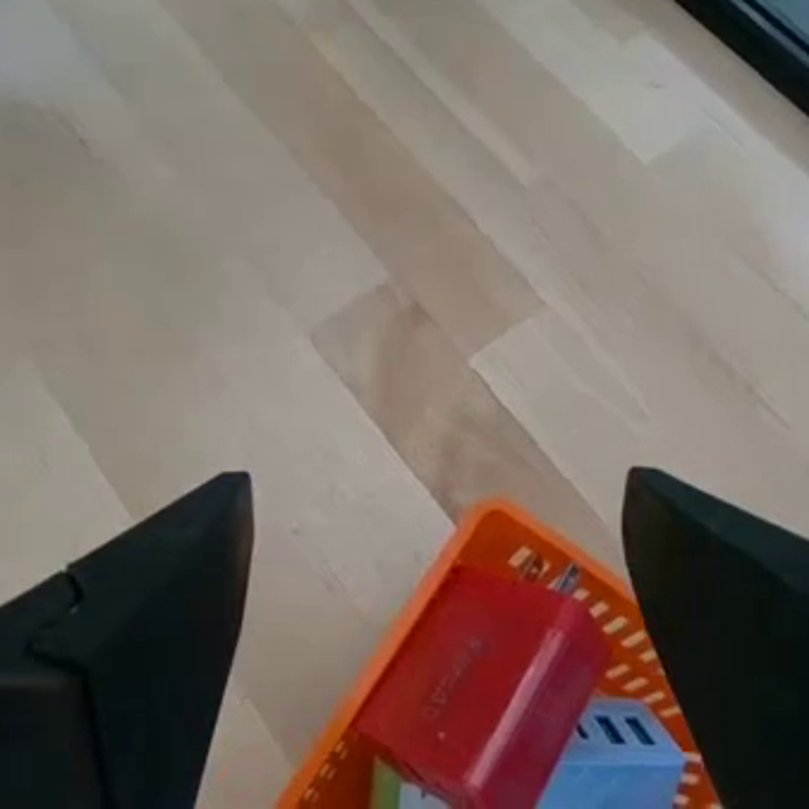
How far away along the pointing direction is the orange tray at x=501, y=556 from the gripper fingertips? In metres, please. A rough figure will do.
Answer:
0.11 metres or so.
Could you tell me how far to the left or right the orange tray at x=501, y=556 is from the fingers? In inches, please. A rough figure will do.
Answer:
1 inch to the right, approximately.
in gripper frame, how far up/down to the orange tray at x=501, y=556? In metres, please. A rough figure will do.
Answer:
It's 0.08 metres down in the gripper's frame.
